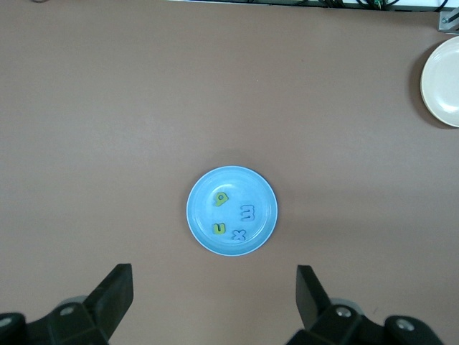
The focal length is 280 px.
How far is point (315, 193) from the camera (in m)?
0.635
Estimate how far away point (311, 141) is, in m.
0.630
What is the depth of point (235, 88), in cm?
62.3
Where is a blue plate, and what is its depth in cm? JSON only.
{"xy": [232, 206], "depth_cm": 62.9}
